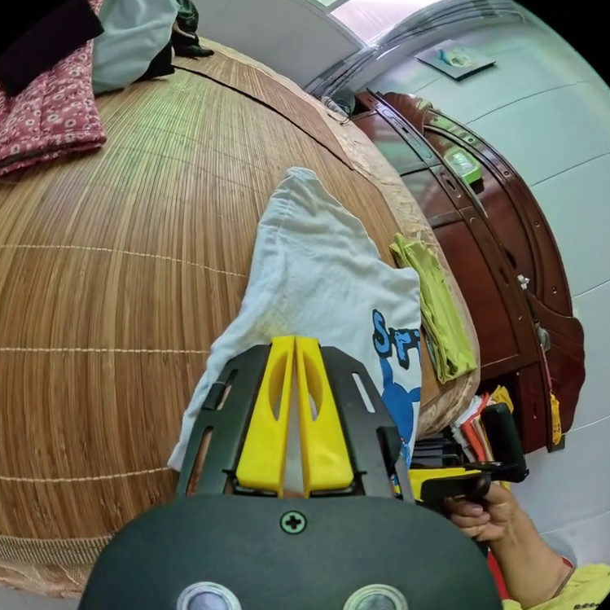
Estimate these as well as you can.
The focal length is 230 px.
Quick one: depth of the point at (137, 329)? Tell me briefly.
The z-distance from the camera to the point at (137, 329) is 5.7 in.
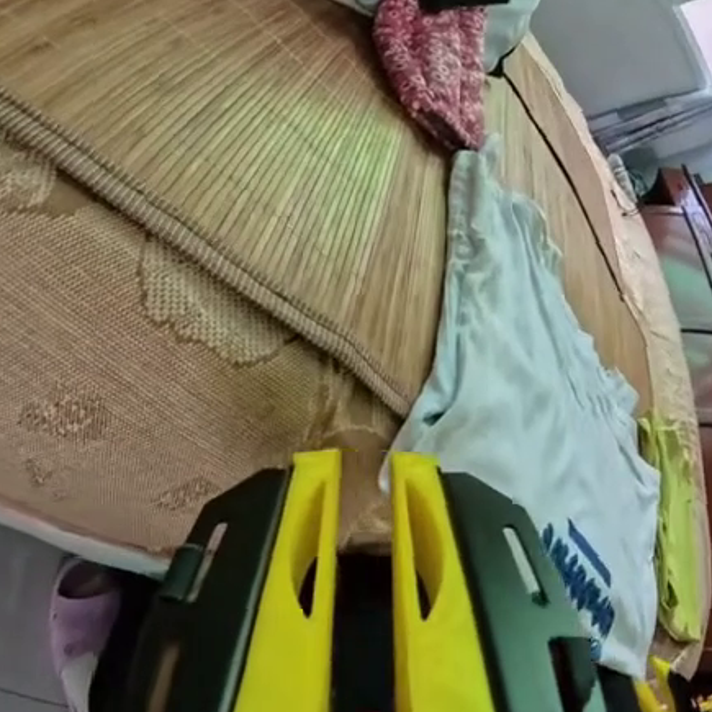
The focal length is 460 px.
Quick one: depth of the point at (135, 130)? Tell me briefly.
The z-distance from the camera to the point at (135, 130) is 8.0 in.
